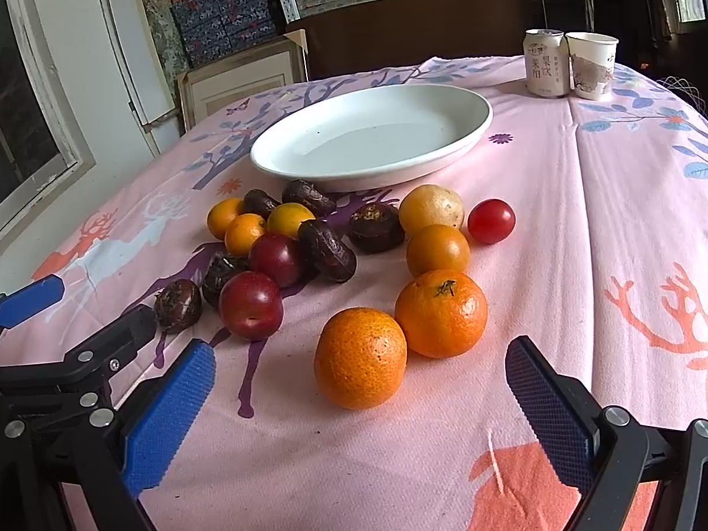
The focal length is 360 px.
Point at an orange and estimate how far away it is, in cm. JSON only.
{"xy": [360, 356], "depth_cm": 13.9}
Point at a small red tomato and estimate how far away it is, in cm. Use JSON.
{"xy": [491, 221], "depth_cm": 21.8}
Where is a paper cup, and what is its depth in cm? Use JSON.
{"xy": [592, 65], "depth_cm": 34.9}
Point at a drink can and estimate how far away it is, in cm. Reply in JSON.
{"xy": [545, 62], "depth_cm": 38.5}
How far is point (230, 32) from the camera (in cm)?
132.2
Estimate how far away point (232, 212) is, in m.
0.292
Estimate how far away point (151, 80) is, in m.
1.291
